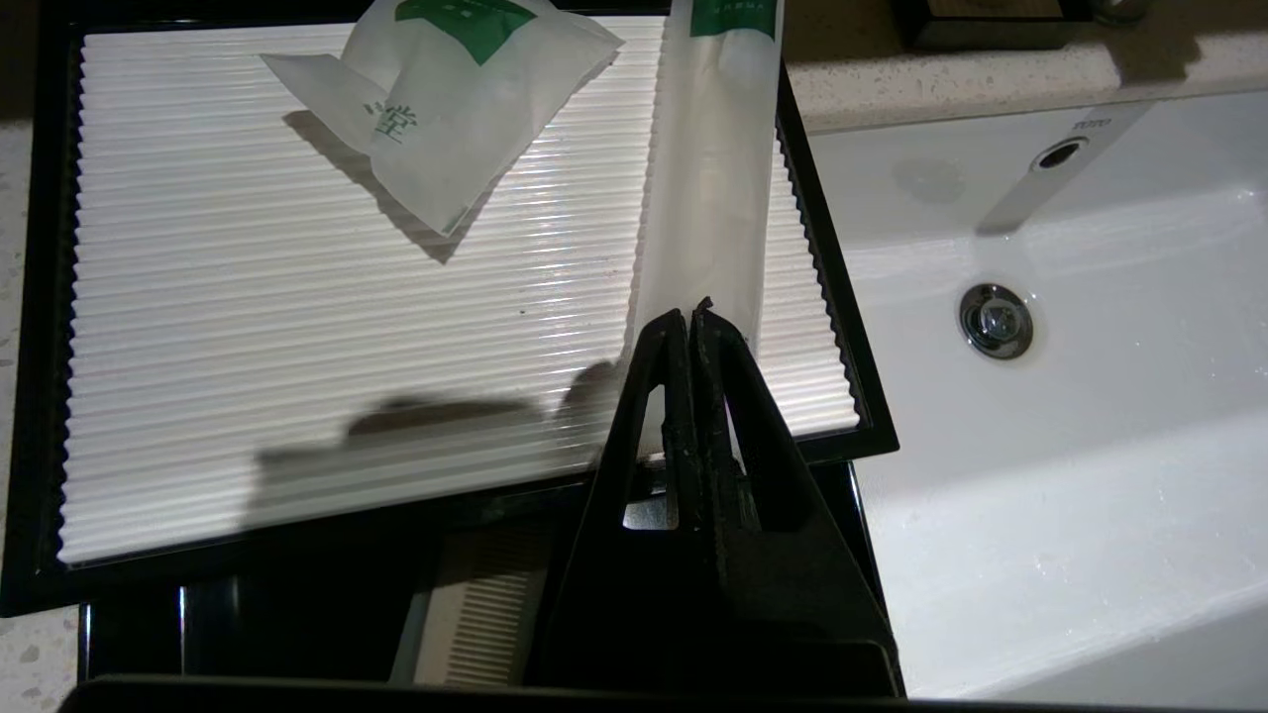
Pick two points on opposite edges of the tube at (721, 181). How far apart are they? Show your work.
True span ~ 3.6 cm
Endpoints: (649, 174), (771, 187)
Span in the image = sqrt((771 - 649)**2 + (187 - 174)**2) = 123 px
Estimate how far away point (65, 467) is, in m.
0.147
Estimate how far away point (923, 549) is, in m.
0.382
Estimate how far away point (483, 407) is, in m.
0.170
